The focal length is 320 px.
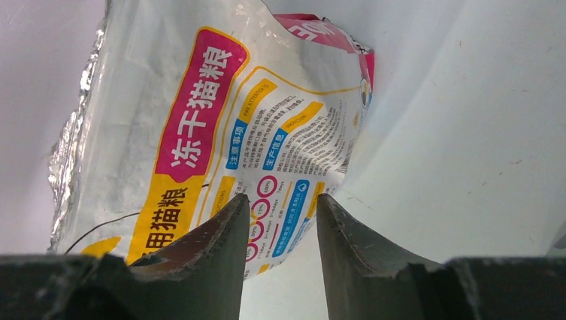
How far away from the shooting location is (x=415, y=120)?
1.062ft

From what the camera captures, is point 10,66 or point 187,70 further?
point 10,66

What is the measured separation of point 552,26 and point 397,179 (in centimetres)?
18.2

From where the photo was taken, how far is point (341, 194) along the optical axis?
14.32 inches

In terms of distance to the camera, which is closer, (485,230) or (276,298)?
(485,230)

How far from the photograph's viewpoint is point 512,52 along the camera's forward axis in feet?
0.924

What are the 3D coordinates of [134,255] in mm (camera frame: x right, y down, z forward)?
(-80, 51, 173)

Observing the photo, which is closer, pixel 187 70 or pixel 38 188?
pixel 187 70

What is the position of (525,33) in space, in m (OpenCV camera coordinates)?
(0.210, -0.110, 0.277)

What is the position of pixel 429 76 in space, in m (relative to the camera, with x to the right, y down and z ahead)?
(0.145, -0.083, 0.318)

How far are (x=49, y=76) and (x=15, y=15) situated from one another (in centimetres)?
8.5

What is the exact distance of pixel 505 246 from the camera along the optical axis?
27.9cm

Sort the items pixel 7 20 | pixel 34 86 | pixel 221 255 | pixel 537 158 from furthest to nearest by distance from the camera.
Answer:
1. pixel 34 86
2. pixel 7 20
3. pixel 537 158
4. pixel 221 255

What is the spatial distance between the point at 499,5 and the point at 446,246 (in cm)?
22.5

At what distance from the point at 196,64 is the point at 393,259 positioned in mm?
113

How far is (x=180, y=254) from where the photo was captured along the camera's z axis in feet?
0.267

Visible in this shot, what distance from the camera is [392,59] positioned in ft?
1.110

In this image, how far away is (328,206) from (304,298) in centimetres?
30.3

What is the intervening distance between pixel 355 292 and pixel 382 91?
0.308 metres

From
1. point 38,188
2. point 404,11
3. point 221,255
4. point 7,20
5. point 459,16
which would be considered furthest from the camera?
point 38,188

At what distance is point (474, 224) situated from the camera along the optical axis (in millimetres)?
293

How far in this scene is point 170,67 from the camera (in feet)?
0.455

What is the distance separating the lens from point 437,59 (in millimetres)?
315
